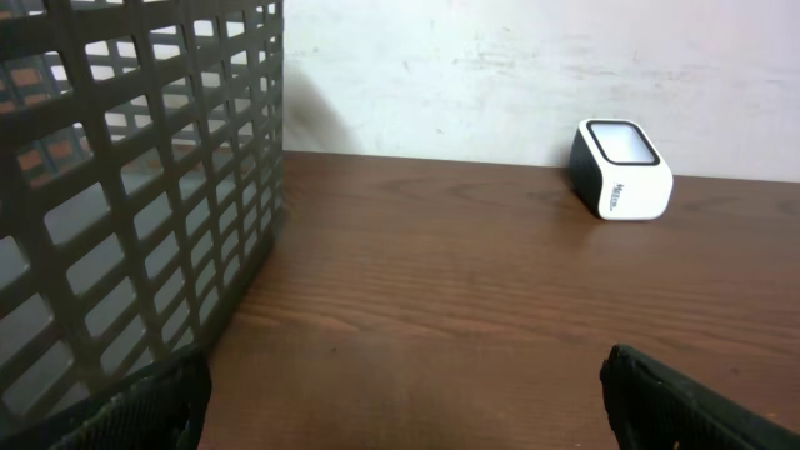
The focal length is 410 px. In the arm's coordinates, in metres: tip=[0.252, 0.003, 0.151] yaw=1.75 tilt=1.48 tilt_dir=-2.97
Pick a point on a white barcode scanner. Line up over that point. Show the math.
White barcode scanner: at (620, 174)
Spot straight below the gripper: below the picture
Gap right in the picture ~ 0.252 m
Gap up in the picture ~ 0.355 m
Picture right, in the arm's axes = (cos(yaw), sin(yaw)) = (cos(1.75), sin(1.75)) = (-0.178, 0.984)
Picture up, in the arm's axes = (-sin(yaw), cos(yaw)) = (-0.984, -0.178)
Move = gap right * picture right + gap up * picture up = 0.252 * (-0.178, 0.984) + 0.355 * (-0.984, -0.178) = (-0.394, 0.185) m
Goal = tip + move = (0.252, 0.003) + (-0.394, 0.185) = (-0.142, 0.188) m
Distance to move = sqrt((-0.394)**2 + 0.185**2) = 0.435 m
Lined up before the move (within 0.02 m)? 0.435 >= 0.02, so no
